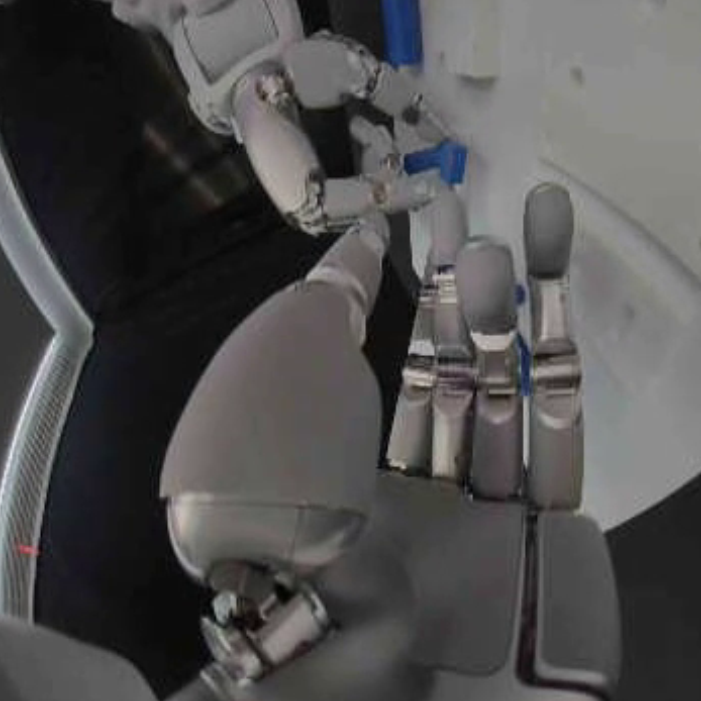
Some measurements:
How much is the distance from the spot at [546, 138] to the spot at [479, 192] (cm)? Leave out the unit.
7.9
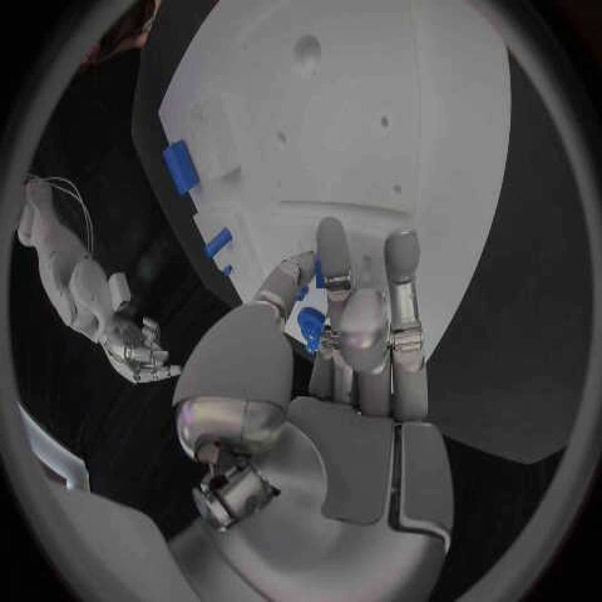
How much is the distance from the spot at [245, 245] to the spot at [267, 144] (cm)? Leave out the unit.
11.4
